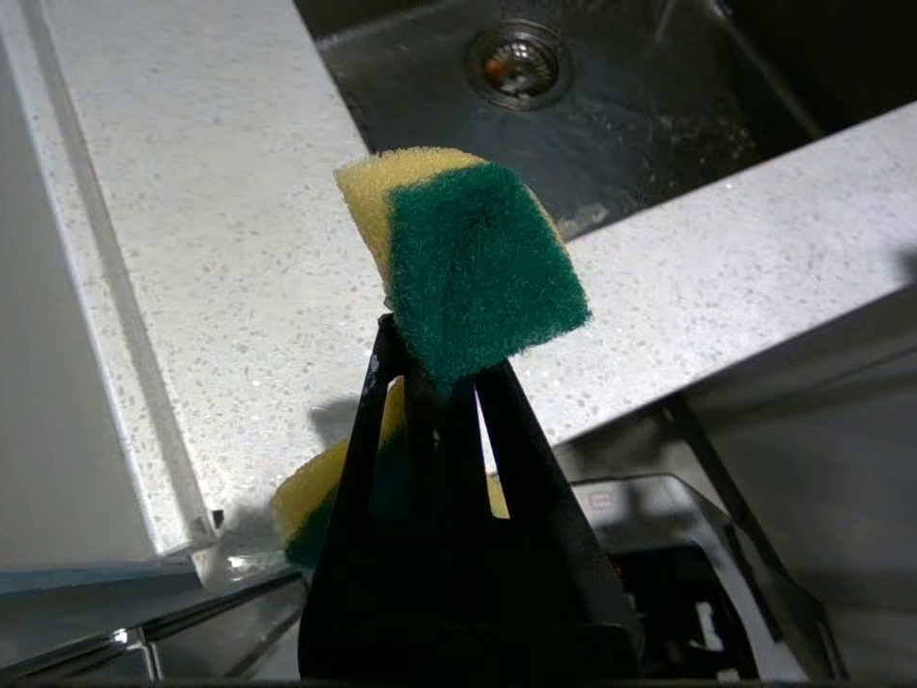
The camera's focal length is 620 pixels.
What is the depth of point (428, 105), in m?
0.64
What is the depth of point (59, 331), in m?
0.26
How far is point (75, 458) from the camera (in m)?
0.23
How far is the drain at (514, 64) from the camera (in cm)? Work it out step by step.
Real size: about 11.2 cm
Edge pixels: (466, 64), (570, 64)
Apparent size = 570 - 466 = 104 px
Distance = focal length * real size / apparent size = 620 * 11.2 / 104 = 66.8 cm
